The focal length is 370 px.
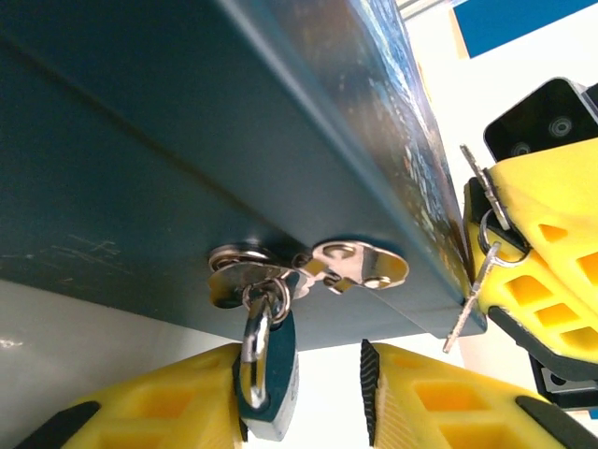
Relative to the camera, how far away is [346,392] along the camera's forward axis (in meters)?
0.181

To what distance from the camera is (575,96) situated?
0.158 metres

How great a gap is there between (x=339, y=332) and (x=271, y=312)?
60 mm

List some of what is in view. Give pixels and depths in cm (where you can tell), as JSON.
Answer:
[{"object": "hasp", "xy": [360, 267]}, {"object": "padlock", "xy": [269, 383], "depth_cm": 7.2}, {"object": "key", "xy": [464, 313], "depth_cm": 9.1}]

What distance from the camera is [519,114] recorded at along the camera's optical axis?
6.92 inches

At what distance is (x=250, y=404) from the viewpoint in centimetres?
6.8

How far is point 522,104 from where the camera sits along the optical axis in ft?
0.572

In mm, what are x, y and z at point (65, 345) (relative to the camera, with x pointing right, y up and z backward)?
(-50, -26, -77)

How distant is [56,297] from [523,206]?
109mm

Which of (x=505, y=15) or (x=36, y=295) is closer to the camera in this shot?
(x=36, y=295)

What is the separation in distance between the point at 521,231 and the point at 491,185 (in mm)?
14

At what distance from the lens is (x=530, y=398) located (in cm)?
6.3

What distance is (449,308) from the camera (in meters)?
0.089

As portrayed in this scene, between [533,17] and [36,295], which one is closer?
[36,295]

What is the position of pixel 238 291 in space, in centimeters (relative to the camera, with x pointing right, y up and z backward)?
(-1.2, -1.3, -7.0)

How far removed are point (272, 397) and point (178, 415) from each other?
0.059 feet

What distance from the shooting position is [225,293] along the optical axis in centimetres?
7.0

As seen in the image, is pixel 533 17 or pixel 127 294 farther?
pixel 533 17
